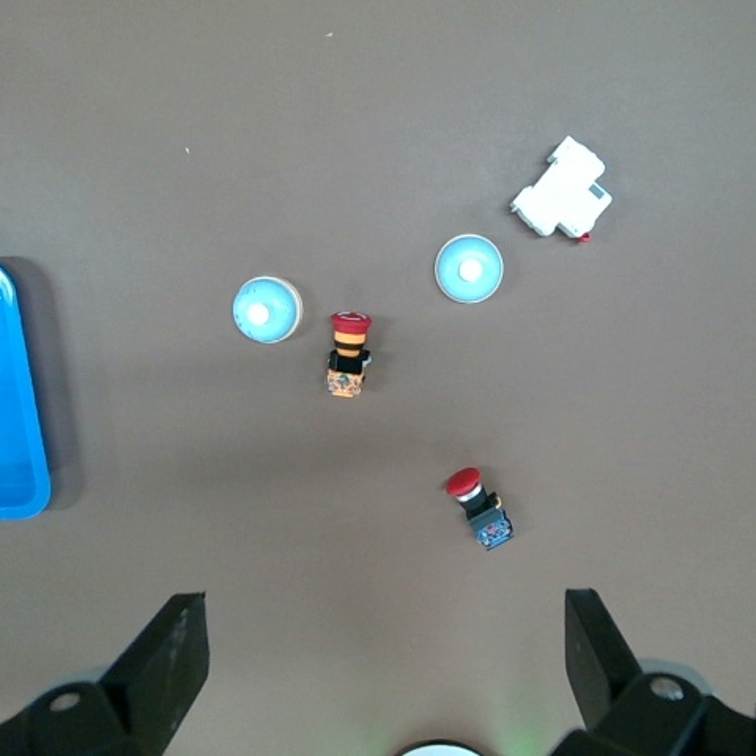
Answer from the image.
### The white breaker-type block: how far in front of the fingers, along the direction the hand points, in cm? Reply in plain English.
Projected onto the approach axis, the distance from the fingertips to the white breaker-type block comes to 39.0 cm.

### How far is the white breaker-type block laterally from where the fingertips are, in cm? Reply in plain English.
The horizontal offset in the image from the tool tip to the white breaker-type block is 13.9 cm to the right.

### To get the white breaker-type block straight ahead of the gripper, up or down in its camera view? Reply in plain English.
Per the wrist feed, pointing the jaws at the white breaker-type block needs a move up.

